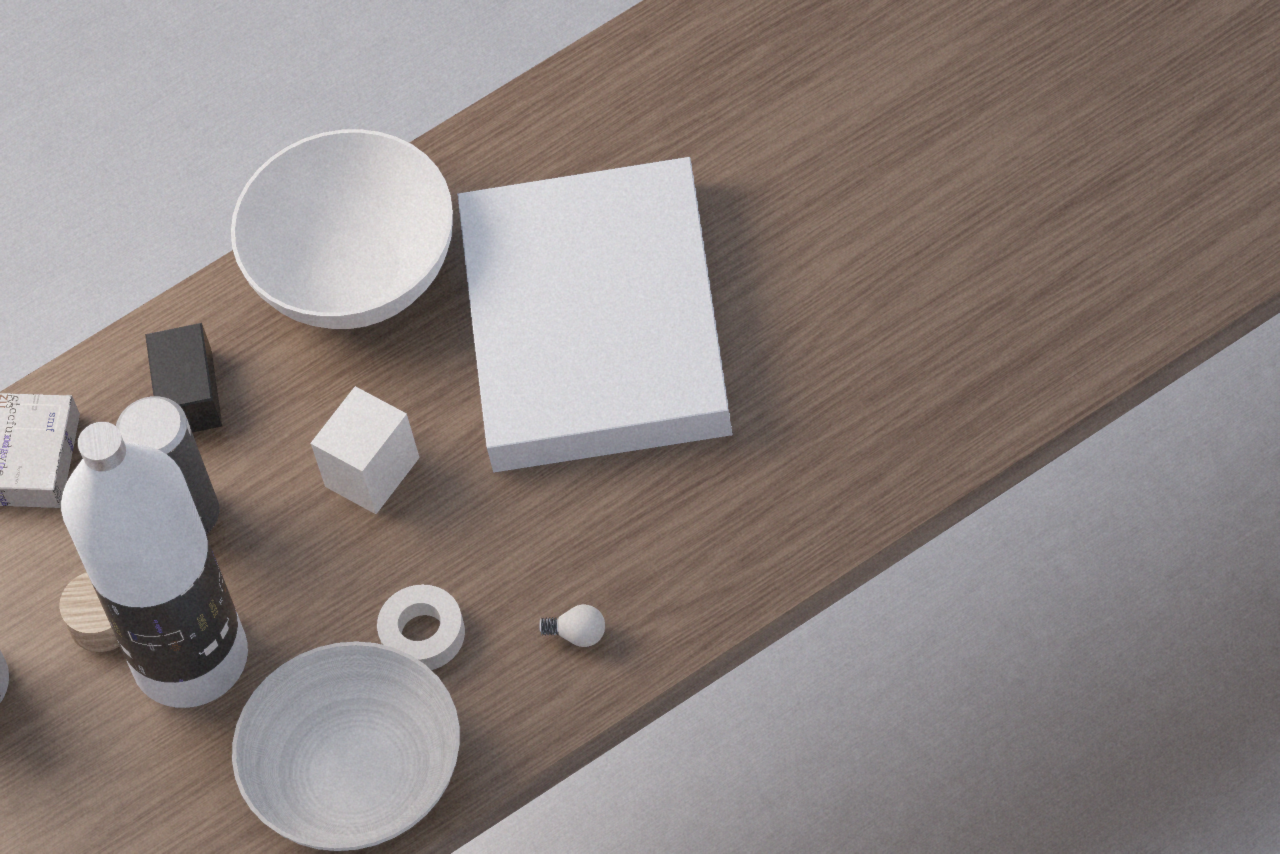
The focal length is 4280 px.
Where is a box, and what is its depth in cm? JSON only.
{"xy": [592, 315], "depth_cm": 323.9}
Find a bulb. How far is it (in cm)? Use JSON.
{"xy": [576, 625], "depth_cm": 311.3}
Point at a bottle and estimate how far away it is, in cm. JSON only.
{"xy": [153, 569], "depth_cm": 297.3}
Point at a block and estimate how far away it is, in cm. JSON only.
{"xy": [365, 450], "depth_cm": 316.7}
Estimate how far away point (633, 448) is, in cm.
321.4
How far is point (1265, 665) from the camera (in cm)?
379.4
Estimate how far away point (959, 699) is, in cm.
380.8
